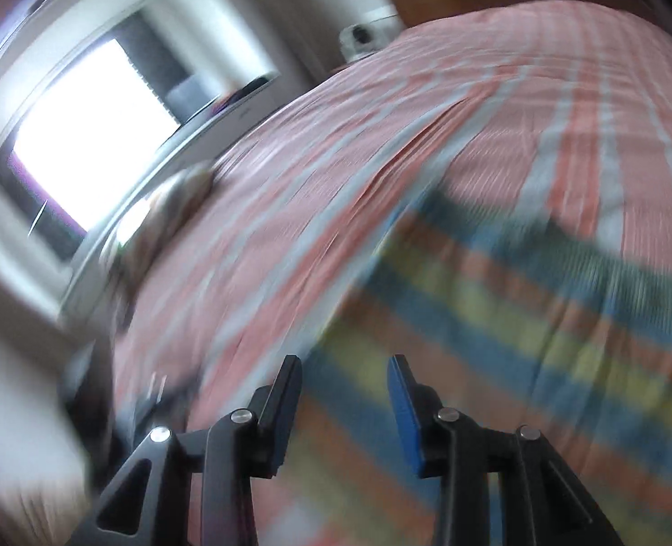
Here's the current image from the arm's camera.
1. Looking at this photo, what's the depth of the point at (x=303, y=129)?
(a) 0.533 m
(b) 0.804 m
a
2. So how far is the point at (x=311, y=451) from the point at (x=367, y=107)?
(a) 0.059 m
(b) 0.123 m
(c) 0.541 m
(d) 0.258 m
c
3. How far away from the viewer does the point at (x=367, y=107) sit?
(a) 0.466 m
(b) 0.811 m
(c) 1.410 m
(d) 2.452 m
a
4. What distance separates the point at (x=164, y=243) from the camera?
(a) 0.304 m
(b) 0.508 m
b
